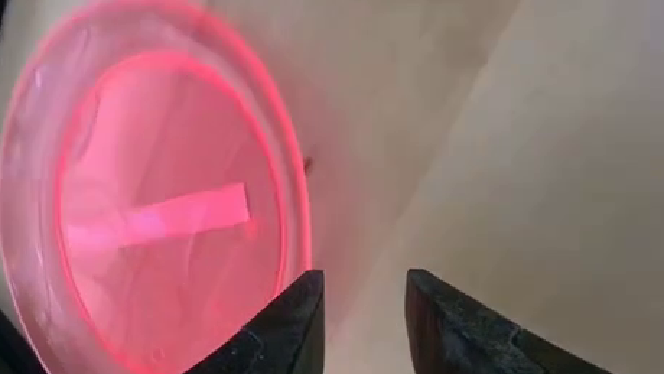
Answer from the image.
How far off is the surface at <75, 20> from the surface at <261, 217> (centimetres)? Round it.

Just about 13 centimetres.

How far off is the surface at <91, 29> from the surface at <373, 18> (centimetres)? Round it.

Just about 13 centimetres.

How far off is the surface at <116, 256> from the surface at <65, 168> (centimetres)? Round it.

Just about 5 centimetres.

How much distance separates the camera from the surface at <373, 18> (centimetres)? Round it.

Close to 14 centimetres.

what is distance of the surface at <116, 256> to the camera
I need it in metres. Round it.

The camera is 0.20 metres from the surface at <116, 256>.

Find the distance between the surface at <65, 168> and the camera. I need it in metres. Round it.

0.21 metres.

